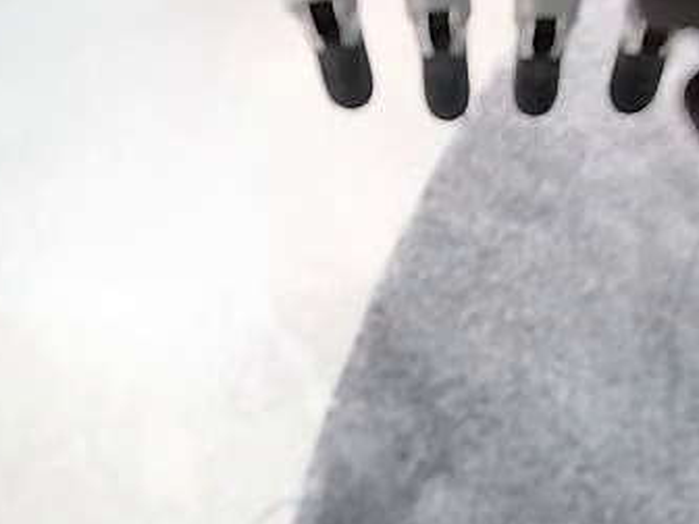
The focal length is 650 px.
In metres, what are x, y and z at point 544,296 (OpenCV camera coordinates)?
(0.204, 0.037, 0.662)

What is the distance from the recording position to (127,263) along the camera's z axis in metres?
0.745

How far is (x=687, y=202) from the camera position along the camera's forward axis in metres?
0.690

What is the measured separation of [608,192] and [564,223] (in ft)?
0.227

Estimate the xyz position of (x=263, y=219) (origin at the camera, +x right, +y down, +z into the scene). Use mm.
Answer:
(-93, -46, 753)

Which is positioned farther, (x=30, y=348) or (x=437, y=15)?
(x=30, y=348)

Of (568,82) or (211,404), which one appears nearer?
(211,404)

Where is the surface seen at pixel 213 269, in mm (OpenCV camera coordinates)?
(-141, 9, 729)

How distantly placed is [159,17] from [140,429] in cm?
54.4

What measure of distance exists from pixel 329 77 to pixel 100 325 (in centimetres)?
59.8

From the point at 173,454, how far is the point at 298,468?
0.381ft

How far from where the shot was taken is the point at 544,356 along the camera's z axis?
63.0 cm

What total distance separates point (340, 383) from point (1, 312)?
13.77 inches

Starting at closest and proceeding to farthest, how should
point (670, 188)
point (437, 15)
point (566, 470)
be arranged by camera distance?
point (437, 15) < point (566, 470) < point (670, 188)

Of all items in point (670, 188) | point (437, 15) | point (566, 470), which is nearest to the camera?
point (437, 15)

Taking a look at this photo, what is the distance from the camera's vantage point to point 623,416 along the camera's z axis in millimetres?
589

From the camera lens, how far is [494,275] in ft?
2.238

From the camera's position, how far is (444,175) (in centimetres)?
75.1

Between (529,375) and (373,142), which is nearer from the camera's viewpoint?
(529,375)

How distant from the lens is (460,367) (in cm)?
63.8

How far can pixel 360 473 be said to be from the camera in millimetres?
603

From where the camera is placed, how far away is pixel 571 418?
596 mm

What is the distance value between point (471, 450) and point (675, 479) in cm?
19.4
